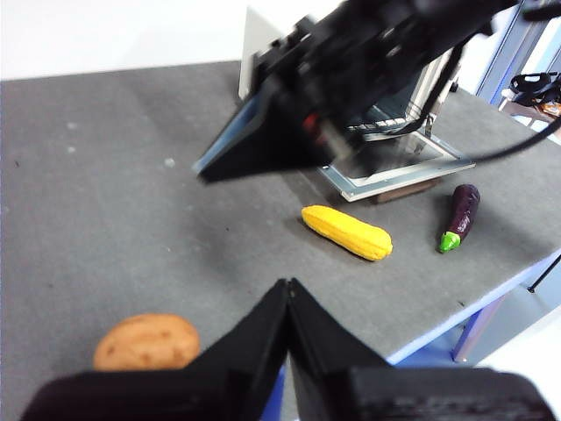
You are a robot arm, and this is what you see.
- camera to the eggplant at column 466, row 197 distance pls
Use mm. Roughly is fine. Return JSON.
- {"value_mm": 646}
- Tell me the width of the yellow ridged cob at column 363, row 239 in the real world. Use mm. Roughly is fine. Return JSON.
- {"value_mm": 42}
- How far away does the yellow ridged cob at column 363, row 239 sit from the point where this was shot (mm)? Roughly is fine. Return JSON.
- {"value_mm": 532}
- Roughly how far is the yellow ridged cob at column 363, row 239 from the eggplant at column 466, row 197 in the actual scene (mm)? Roughly is fine. Return JSON.
- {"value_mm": 228}
- How long is the yellow ridged cob at column 363, row 239 at its longest point (mm)? Roughly is fine. Return JSON.
- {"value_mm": 133}
